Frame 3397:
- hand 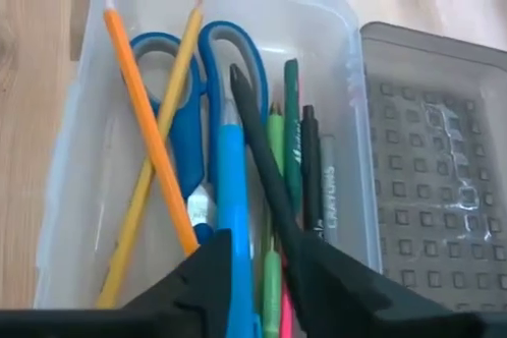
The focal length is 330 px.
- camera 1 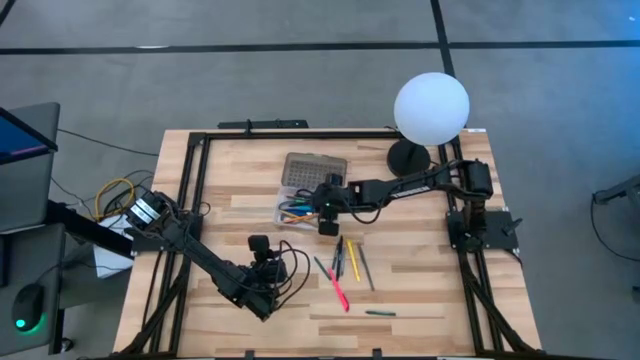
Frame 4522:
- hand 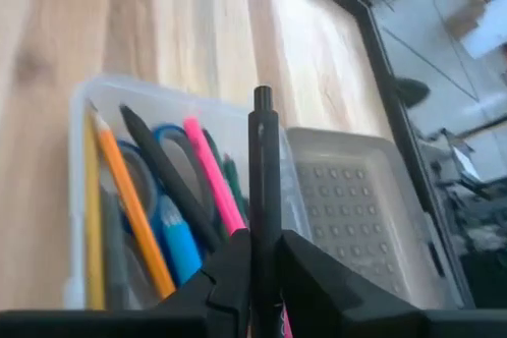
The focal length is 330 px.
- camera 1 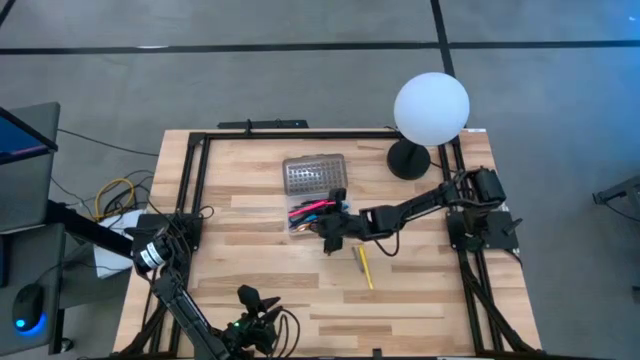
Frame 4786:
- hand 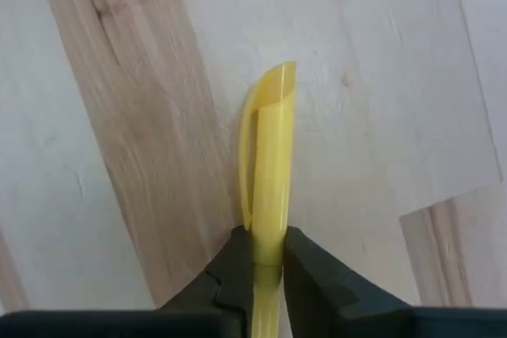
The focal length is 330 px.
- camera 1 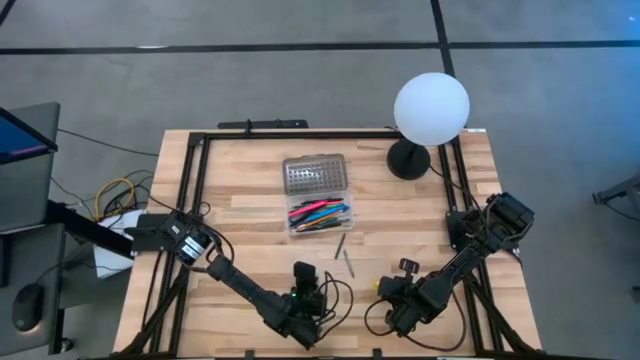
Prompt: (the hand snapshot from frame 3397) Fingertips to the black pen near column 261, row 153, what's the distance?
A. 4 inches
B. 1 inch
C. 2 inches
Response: C.

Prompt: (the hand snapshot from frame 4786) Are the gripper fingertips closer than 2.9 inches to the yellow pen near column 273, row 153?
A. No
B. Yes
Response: B.

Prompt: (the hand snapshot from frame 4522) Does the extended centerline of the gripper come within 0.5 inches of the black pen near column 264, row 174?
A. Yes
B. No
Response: B.

